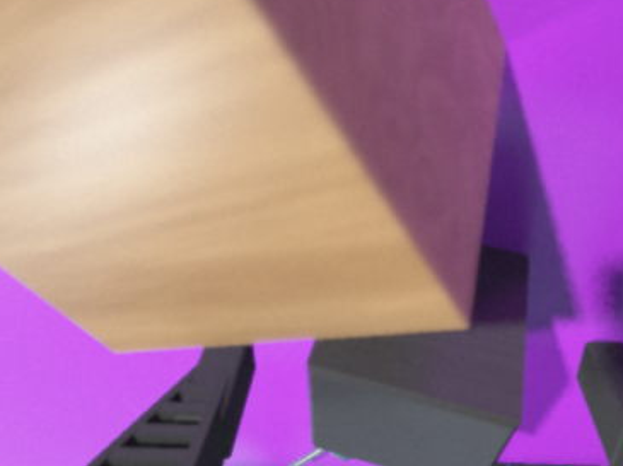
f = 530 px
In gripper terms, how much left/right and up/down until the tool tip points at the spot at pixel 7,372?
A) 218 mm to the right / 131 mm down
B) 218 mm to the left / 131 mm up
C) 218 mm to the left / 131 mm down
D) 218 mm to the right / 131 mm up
C
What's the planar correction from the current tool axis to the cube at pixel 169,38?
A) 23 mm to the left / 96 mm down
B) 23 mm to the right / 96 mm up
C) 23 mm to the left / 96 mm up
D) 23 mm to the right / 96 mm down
C
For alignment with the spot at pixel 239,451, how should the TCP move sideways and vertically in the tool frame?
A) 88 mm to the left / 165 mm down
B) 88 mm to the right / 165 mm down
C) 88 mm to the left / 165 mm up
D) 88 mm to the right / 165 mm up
A
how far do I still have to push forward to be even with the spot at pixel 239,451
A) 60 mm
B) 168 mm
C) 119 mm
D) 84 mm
D
